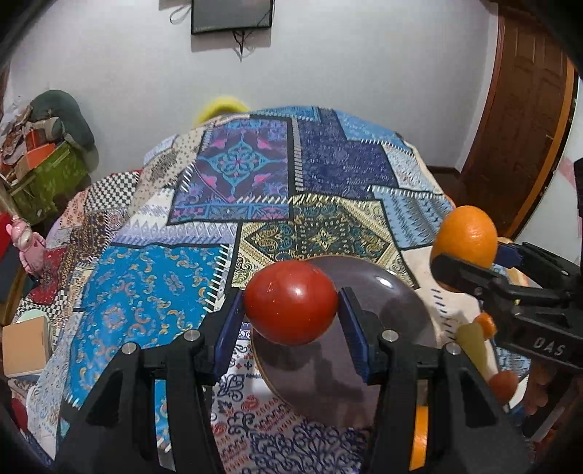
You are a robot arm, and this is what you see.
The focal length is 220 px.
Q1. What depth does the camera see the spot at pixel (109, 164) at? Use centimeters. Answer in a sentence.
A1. In this image, the depth of the spot at pixel (109, 164) is roughly 102.5 cm.

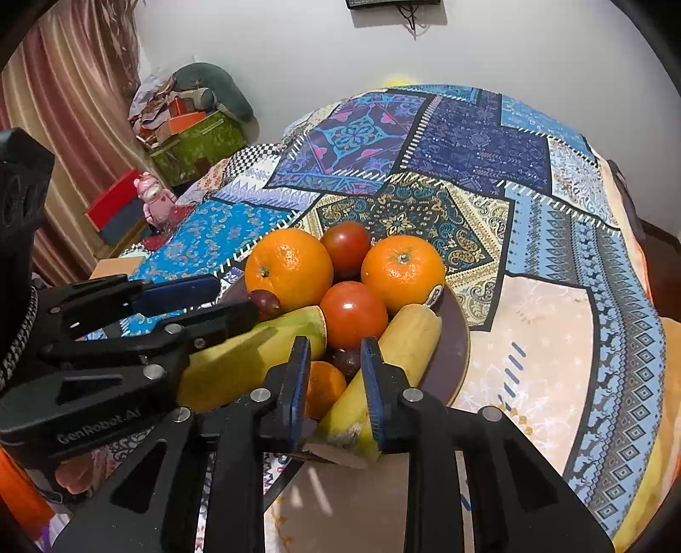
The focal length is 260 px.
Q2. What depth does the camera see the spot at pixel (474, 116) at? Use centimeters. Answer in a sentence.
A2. In this image, the depth of the spot at pixel (474, 116) is roughly 33.1 cm.

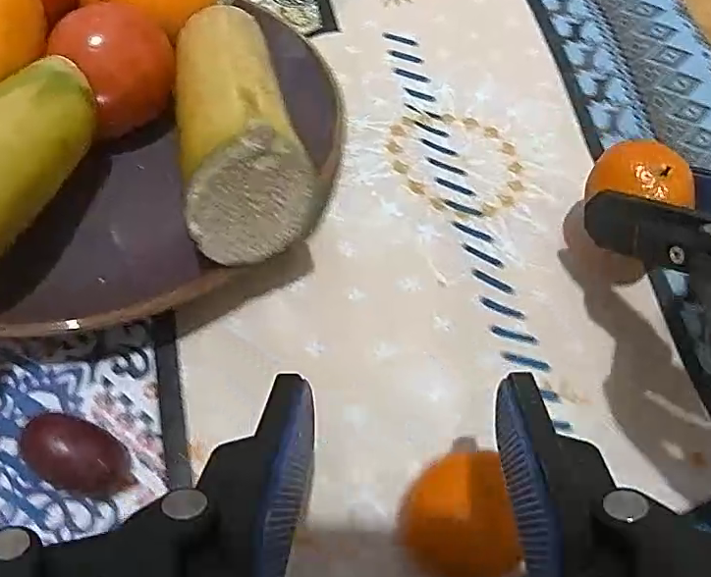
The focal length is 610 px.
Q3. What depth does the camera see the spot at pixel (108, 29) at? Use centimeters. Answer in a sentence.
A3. In this image, the depth of the spot at pixel (108, 29) is roughly 17.3 cm.

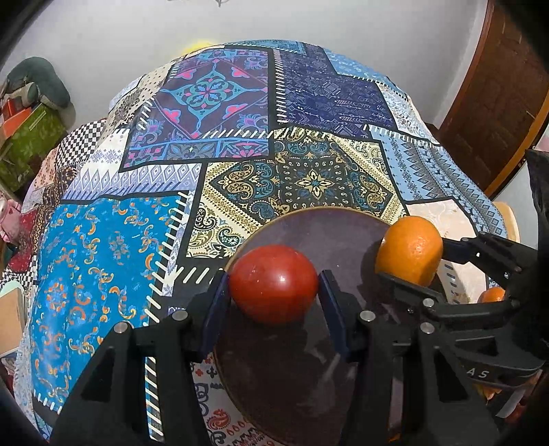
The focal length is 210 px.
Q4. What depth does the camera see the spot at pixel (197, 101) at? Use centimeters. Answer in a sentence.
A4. In this image, the depth of the spot at pixel (197, 101) is roughly 25.9 cm.

